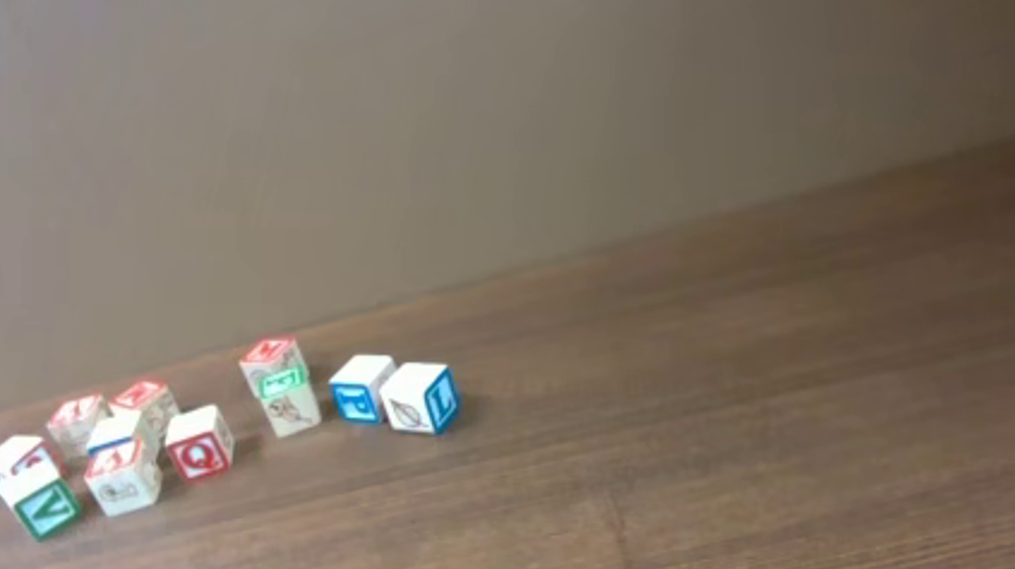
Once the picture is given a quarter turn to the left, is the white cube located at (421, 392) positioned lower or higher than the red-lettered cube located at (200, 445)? Higher.
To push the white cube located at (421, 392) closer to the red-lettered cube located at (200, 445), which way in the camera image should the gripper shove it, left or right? Left.
